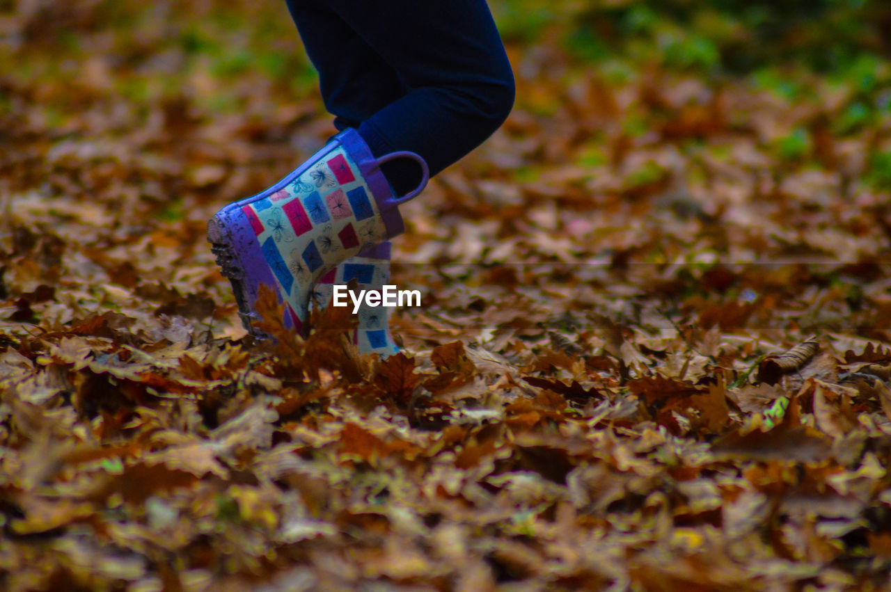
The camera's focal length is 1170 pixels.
The real-world width of the boot pull loop seen at 422,170 is close to 4.3 cm.
The boot sole seen at 232,273 lies at roughly 105.7 cm from the camera.
To fit around the colorful patterned rain boot seen at 308,225, the fingers should spread 9.0 cm.
Measured along its longest side, the colorful patterned rain boot seen at 308,225 is about 20.0 cm.
